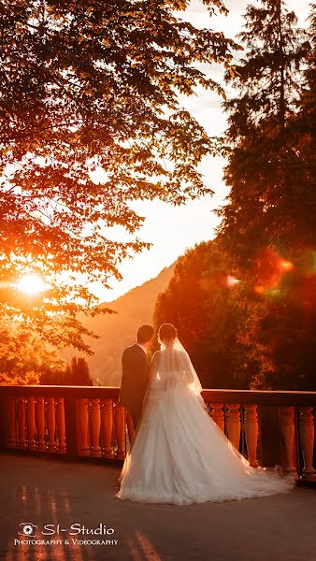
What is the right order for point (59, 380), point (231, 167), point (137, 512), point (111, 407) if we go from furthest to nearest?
point (59, 380) > point (231, 167) > point (111, 407) > point (137, 512)

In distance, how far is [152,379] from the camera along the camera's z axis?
10.0m

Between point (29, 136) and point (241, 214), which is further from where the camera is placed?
point (241, 214)

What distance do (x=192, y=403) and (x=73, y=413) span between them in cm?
327

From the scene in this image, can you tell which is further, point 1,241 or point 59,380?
point 59,380

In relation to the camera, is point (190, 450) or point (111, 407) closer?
point (190, 450)

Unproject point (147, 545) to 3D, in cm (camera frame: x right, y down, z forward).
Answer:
(-9, 231, 682)

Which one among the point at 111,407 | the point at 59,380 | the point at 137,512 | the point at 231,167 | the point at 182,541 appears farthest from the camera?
the point at 59,380

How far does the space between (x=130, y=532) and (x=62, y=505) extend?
5.61 feet

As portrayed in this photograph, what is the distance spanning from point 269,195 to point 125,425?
21015mm

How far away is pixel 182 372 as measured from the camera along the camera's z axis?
9.98 metres

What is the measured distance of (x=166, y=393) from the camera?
9898mm

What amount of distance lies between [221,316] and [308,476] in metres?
37.0

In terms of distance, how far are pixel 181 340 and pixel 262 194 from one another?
22.5 m

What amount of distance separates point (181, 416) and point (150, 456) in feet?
2.05

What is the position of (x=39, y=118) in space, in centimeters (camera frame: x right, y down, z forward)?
(-222, -305, 1470)

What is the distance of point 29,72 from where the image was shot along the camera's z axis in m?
13.8

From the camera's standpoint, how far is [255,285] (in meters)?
33.5

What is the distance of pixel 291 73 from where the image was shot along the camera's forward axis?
109 ft

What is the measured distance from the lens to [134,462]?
31.4 feet

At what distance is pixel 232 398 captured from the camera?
1049 centimetres

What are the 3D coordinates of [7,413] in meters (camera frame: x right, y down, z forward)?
(-2.67, 2.37, 13.92)

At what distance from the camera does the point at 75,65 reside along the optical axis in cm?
1294
